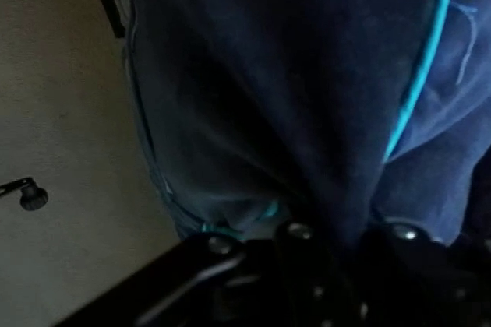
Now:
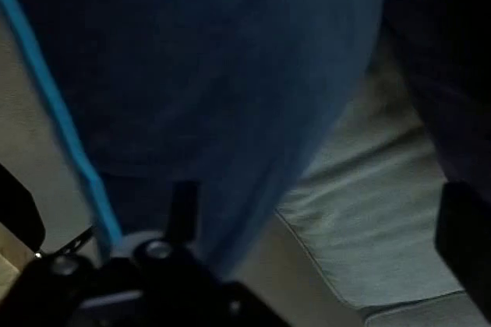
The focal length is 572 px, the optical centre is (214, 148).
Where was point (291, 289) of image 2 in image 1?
hidden
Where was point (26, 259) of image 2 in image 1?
out of view
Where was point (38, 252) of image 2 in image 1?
out of view
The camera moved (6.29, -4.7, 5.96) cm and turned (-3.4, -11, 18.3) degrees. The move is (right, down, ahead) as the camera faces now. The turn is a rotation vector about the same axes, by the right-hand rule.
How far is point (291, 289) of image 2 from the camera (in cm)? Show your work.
Same point in image 1: hidden, so can't triangulate
Depth by eye ~ 169.6 cm
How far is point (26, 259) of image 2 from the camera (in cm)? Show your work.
Same point in image 1: out of view, so can't triangulate
Depth by eye ~ 62.2 cm
